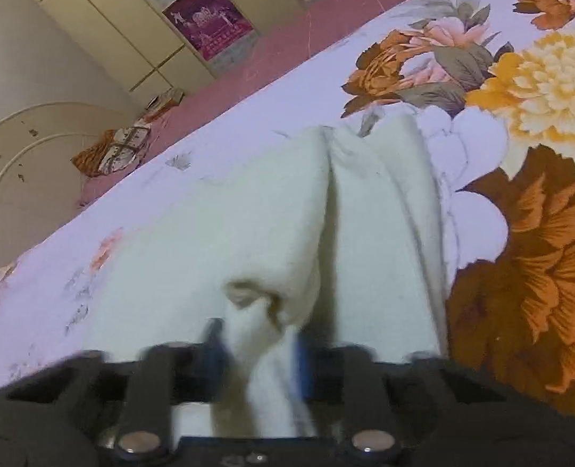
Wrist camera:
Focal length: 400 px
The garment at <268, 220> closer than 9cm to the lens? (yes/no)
no
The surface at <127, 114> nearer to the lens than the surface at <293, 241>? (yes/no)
no
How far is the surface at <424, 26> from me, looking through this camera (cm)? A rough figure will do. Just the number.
29
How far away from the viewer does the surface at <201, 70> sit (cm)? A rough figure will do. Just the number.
241
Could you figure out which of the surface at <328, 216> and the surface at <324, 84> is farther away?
surface at <324, 84>
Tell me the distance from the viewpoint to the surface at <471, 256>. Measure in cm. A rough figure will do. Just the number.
15
